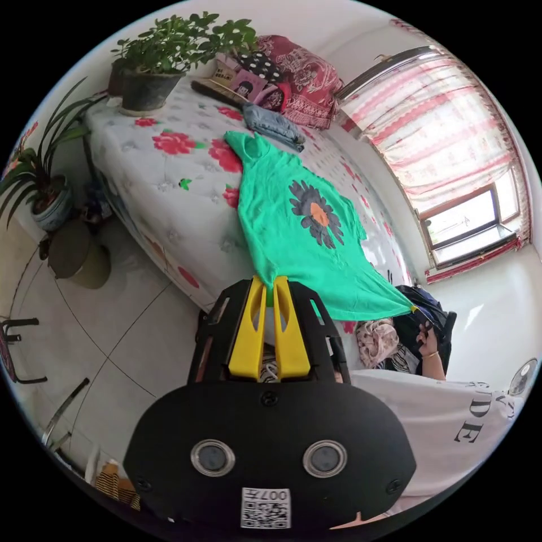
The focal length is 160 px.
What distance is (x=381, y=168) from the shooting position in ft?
4.789

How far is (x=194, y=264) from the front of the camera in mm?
341

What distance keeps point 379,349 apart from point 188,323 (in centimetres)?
115.4

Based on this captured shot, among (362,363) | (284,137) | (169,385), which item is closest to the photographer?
(362,363)

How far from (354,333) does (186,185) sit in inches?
29.55

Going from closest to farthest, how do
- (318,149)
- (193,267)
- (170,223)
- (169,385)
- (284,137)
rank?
(170,223)
(193,267)
(284,137)
(169,385)
(318,149)

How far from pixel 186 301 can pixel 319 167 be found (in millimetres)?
1312

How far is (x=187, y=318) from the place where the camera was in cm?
102.2

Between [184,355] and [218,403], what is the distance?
3.936 ft

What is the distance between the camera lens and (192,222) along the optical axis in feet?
1.034

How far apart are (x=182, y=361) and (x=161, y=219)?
1031 millimetres

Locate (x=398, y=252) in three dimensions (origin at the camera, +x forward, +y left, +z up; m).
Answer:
(1.683, -1.642, 0.296)

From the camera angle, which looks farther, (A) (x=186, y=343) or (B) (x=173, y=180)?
(A) (x=186, y=343)

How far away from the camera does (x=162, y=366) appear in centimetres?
82.1

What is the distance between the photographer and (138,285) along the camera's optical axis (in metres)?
0.877

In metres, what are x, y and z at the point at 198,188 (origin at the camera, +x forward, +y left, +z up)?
(0.341, 0.188, 0.217)

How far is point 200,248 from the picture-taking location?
1.054 ft

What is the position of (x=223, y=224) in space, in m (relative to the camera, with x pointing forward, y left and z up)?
(0.355, 0.118, 0.119)

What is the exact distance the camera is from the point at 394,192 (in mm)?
1561

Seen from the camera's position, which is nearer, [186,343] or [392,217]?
[186,343]

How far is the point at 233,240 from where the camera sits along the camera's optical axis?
0.358 meters

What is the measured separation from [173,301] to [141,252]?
1.478ft
